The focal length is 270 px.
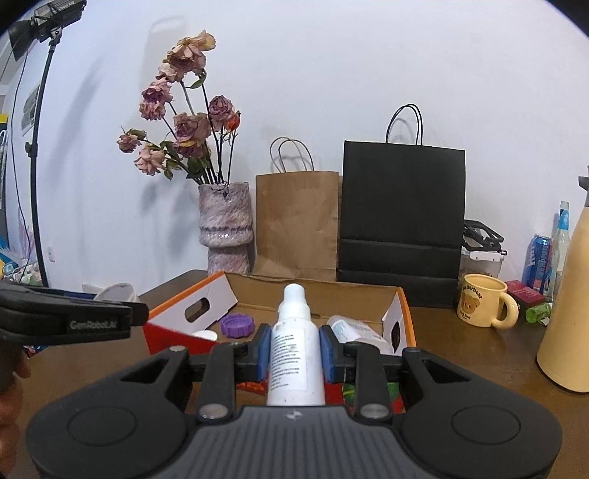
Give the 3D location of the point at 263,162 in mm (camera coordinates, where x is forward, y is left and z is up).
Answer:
(668, 85, 266)

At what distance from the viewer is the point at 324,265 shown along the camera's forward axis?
60.9cm

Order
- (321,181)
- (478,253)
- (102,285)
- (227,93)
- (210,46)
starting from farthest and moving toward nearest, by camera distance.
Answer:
(102,285)
(227,93)
(321,181)
(478,253)
(210,46)

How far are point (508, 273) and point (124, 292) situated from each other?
79.8cm

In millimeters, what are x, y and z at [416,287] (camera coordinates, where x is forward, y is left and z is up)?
(526, -250, -44)

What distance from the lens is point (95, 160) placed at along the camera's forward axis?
0.83m

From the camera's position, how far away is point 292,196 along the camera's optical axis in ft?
2.01

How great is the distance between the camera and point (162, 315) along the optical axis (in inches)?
13.73

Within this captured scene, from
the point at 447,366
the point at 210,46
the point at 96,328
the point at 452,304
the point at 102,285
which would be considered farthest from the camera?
the point at 102,285

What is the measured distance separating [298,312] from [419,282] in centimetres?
45.3

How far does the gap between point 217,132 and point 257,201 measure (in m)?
0.21

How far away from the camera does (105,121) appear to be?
0.77 m

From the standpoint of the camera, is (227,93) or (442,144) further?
(227,93)

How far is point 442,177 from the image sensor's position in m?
0.46

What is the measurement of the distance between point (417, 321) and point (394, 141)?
40.9 centimetres

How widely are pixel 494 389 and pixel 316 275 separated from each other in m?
0.56

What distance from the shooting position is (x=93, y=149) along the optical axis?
824 millimetres

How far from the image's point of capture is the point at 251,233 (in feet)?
2.19

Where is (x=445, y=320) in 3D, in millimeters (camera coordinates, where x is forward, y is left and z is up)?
(466, -290, -105)

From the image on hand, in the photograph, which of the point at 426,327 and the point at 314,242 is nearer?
the point at 426,327

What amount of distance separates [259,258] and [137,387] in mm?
626

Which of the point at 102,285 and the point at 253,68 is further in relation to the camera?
the point at 102,285

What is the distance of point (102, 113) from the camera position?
0.77 metres
